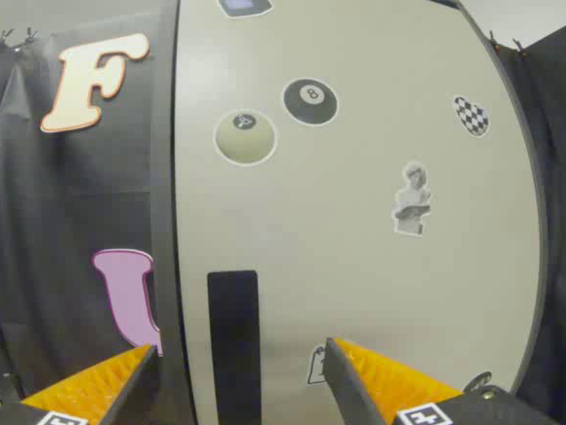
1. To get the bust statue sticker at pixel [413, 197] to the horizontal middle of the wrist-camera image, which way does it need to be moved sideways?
left
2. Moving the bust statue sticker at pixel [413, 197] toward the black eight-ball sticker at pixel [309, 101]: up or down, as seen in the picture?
up
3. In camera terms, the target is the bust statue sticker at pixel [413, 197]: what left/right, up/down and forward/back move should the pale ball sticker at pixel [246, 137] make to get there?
10.4 cm right / 3.8 cm down / 0.2 cm forward
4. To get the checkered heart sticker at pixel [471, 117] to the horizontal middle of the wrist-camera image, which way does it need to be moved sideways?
left
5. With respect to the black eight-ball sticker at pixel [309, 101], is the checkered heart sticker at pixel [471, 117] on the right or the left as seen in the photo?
right
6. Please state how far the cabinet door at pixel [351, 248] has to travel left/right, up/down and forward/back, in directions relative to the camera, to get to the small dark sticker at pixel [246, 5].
6.0 cm left / 20.5 cm up / 1.4 cm forward
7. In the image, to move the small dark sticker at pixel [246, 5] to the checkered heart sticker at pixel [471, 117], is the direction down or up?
down
